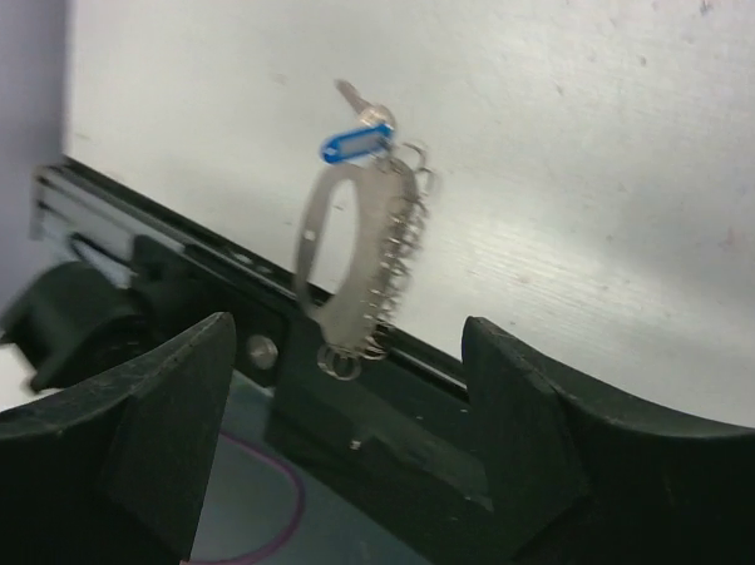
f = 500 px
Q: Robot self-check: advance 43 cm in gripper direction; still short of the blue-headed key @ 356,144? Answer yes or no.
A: no
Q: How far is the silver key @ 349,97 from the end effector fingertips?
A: 9.0 in
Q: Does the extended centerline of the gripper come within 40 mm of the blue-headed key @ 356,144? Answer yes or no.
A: no
